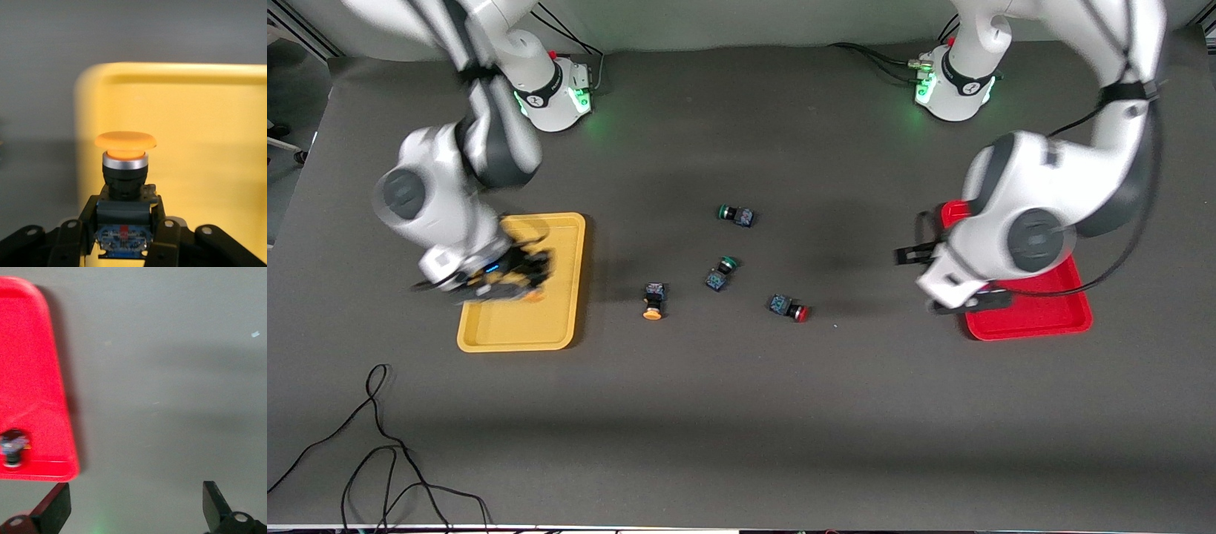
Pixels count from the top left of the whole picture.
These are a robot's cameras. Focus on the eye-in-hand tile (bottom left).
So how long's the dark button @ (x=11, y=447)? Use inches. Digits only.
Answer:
2.7
